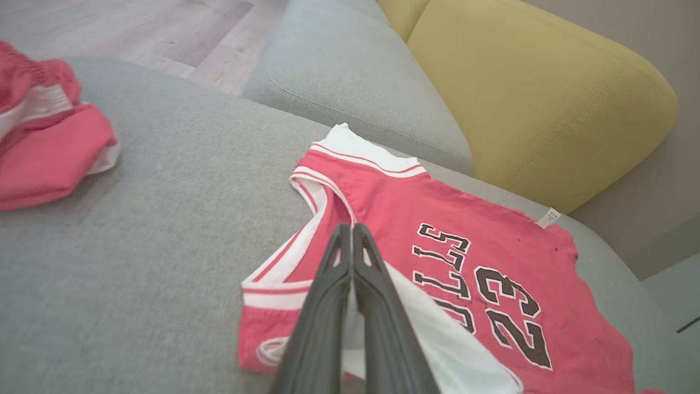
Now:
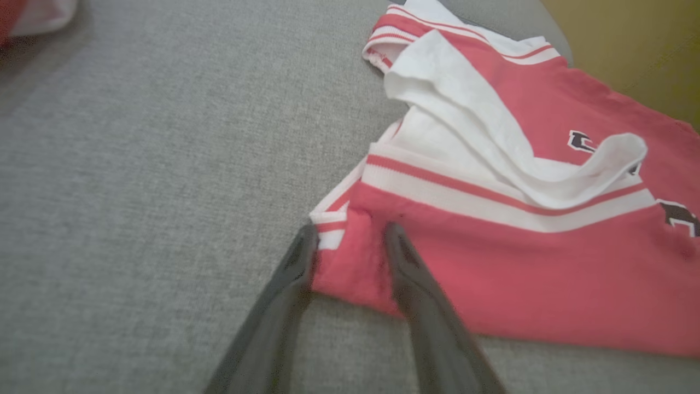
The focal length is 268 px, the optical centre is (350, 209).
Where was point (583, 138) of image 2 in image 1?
[428, 228]
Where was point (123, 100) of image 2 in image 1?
[144, 216]
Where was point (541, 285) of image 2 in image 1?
hidden
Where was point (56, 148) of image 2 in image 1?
[108, 243]
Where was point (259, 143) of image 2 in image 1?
[219, 239]
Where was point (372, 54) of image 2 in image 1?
[294, 181]
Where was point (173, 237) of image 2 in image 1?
[170, 291]
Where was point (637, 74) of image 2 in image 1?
[515, 167]
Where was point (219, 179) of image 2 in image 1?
[196, 260]
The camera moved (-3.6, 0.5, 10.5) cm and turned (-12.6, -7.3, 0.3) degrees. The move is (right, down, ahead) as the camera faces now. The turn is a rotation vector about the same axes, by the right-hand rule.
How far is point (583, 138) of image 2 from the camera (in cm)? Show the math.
Match in image 1: (428, 228)
Lens distortion: too large to triangulate
Estimated depth ≈ 18.7 cm
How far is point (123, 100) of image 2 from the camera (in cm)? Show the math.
Match in image 1: (144, 216)
Lens distortion: too large to triangulate
Estimated depth ≈ 10.4 cm
